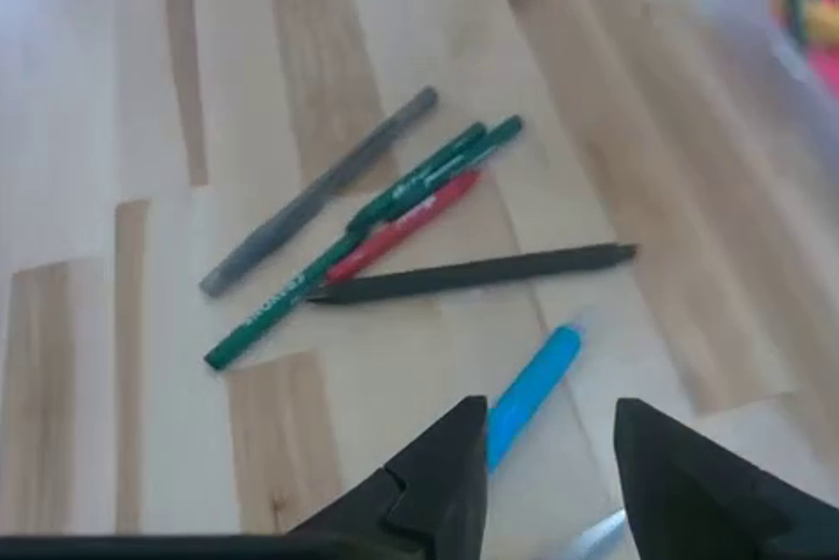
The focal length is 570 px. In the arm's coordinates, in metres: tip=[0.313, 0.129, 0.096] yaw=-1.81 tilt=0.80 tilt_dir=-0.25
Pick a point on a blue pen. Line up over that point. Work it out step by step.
Blue pen: at (519, 404)
Going straight down, the gripper lands at: (523, 500)
Offset right in the image ≈ -0.002 m
Offset up in the image ≈ 0.033 m
Image right, in the arm's axes = (cos(yaw), sin(yaw)) = (cos(-1.81), sin(-1.81)) = (-0.237, -0.972)
Image up, in the arm's axes = (-sin(yaw), cos(yaw)) = (0.972, -0.237)
Move = offset right × image right + offset up × image up = -0.002 × (-0.237, -0.972) + 0.033 × (0.972, -0.237) = (0.033, -0.006) m
Target = tip + move = (0.313, 0.129) + (0.033, -0.006) = (0.346, 0.123) m
Distance to move = √(0.033² + (-0.006)²) = 0.034 m
Lined up before moving (within 0.02 m)? 0.034 ≥ 0.02, so no
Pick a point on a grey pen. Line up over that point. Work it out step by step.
Grey pen: at (296, 213)
Going straight down, the gripper lands at: (523, 500)
Offset right in the image ≈ -0.104 m
Offset up in the image ≈ 0.126 m
Image right, in the arm's axes = (cos(yaw), sin(yaw)) = (cos(-1.81), sin(-1.81)) = (-0.237, -0.972)
Image up, in the arm's axes = (-sin(yaw), cos(yaw)) = (0.972, -0.237)
Move = offset right × image right + offset up × image up = -0.104 × (-0.237, -0.972) + 0.126 × (0.972, -0.237) = (0.147, 0.071) m
Target = tip + move = (0.313, 0.129) + (0.147, 0.071) = (0.460, 0.200) m
Distance to move = √(0.147² + 0.071²) = 0.163 m
Lined up before moving (within 0.02 m)? 0.163 ≥ 0.02, so no
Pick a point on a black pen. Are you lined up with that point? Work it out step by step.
Black pen: at (586, 257)
Going straight down, the gripper lands at: (523, 500)
Offset right in the image ≈ 0.029 m
Offset up in the image ≈ 0.102 m
Image right, in the arm's axes = (cos(yaw), sin(yaw)) = (cos(-1.81), sin(-1.81)) = (-0.237, -0.972)
Image up, in the arm's axes = (-sin(yaw), cos(yaw)) = (0.972, -0.237)
Move = offset right × image right + offset up × image up = 0.029 × (-0.237, -0.972) + 0.102 × (0.972, -0.237) = (0.092, -0.052) m
Target = tip + move = (0.313, 0.129) + (0.092, -0.052) = (0.405, 0.077) m
Distance to move = √(0.092² + (-0.052)²) = 0.106 m
Lined up (within 0.02 m)? 0.106 ≥ 0.02, so no
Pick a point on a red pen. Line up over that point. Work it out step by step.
Red pen: at (421, 213)
Going straight down, the gripper lands at: (523, 500)
Offset right in the image ≈ -0.046 m
Offset up in the image ≈ 0.125 m
Image right, in the arm's axes = (cos(yaw), sin(yaw)) = (cos(-1.81), sin(-1.81)) = (-0.237, -0.972)
Image up, in the arm's axes = (-sin(yaw), cos(yaw)) = (0.972, -0.237)
Move = offset right × image right + offset up × image up = -0.046 × (-0.237, -0.972) + 0.125 × (0.972, -0.237) = (0.132, 0.015) m
Target = tip + move = (0.313, 0.129) + (0.132, 0.015) = (0.445, 0.144) m
Distance to move = √(0.132² + 0.015²) = 0.133 m
Lined up before moving (within 0.02 m)? 0.133 ≥ 0.02, so no
